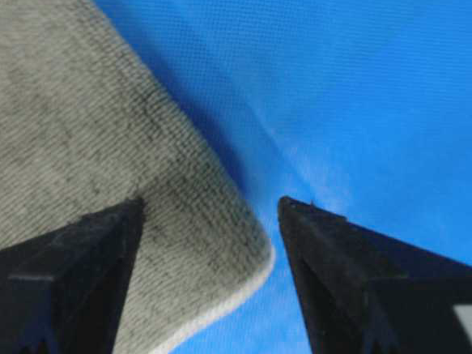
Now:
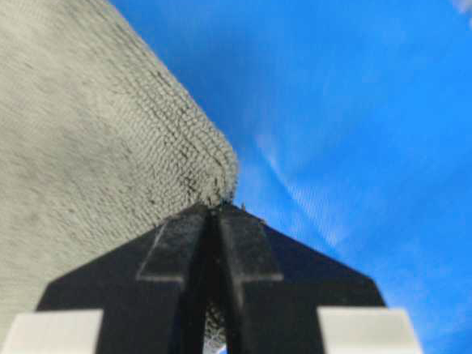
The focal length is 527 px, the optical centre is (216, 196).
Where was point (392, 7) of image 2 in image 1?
out of view
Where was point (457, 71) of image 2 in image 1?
out of view
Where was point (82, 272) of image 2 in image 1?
on the gripper
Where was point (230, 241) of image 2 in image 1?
on the gripper
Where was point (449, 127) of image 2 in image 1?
out of view
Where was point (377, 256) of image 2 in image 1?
hidden
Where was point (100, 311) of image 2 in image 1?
on the gripper
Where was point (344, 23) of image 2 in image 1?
out of view
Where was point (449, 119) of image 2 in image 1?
out of view
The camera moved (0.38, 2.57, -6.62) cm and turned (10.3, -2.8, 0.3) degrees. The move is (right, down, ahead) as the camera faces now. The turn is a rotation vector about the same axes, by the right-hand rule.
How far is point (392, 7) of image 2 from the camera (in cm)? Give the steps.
Same point in image 1: out of view, so can't triangulate
Depth by eye ≈ 26.3 cm
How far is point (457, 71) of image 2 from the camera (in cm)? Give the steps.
Same point in image 1: out of view, so can't triangulate
Depth by eye ≈ 27.1 cm
